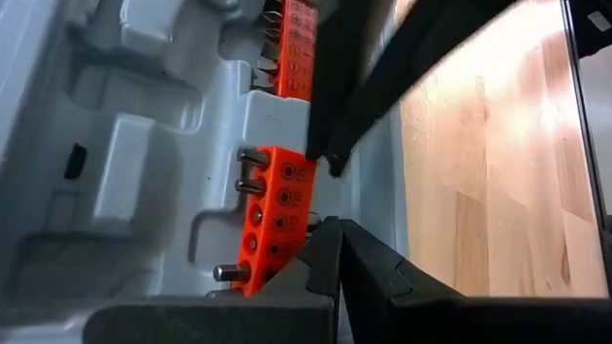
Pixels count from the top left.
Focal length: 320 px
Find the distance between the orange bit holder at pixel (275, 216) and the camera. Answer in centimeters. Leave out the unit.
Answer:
9.0
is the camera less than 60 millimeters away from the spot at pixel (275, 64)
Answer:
no
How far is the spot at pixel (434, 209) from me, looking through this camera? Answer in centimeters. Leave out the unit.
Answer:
15.9
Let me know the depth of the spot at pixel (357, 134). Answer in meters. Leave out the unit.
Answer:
0.083
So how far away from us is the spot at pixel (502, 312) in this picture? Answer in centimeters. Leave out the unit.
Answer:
3.5
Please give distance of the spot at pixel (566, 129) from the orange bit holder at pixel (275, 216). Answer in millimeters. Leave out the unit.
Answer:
289
